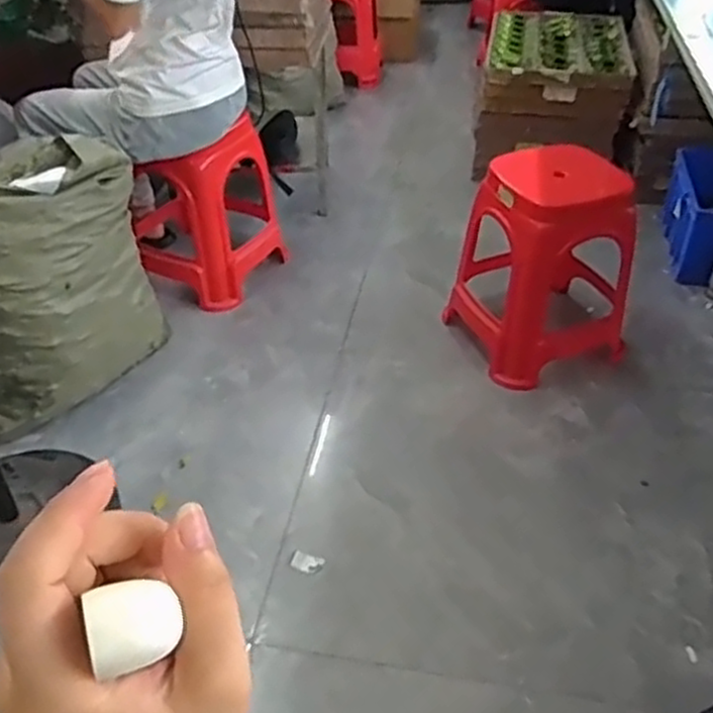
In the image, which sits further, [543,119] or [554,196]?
[543,119]

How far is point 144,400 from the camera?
5.537ft

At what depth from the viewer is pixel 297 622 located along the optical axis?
1303mm

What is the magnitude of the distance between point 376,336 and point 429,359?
0.158 meters

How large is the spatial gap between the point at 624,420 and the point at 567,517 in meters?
0.356

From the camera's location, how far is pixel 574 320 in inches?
79.10

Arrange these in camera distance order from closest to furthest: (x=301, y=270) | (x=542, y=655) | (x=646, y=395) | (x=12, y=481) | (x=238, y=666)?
1. (x=238, y=666)
2. (x=542, y=655)
3. (x=12, y=481)
4. (x=646, y=395)
5. (x=301, y=270)

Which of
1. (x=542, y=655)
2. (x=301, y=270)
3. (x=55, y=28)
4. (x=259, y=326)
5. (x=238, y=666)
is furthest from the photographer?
(x=55, y=28)

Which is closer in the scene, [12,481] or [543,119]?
[12,481]

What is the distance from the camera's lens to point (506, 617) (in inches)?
50.74

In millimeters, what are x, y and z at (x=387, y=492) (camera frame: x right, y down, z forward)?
(62, 272, 1478)

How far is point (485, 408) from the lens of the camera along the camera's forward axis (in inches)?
63.97

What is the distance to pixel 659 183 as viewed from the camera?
2.345 metres

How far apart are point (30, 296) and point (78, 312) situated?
96 mm

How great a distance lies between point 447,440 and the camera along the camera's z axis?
1567 mm

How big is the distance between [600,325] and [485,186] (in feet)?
1.730

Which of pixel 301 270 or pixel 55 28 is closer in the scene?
pixel 301 270

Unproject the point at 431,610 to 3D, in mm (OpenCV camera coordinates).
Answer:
(133, 447, 1302)

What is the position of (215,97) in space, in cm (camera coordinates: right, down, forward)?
(-32.6, -59.9, 170.8)

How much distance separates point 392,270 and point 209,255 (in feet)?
1.716

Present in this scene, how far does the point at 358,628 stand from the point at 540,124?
1687mm

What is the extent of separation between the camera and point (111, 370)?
64.20 inches

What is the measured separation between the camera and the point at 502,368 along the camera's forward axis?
1.712 meters
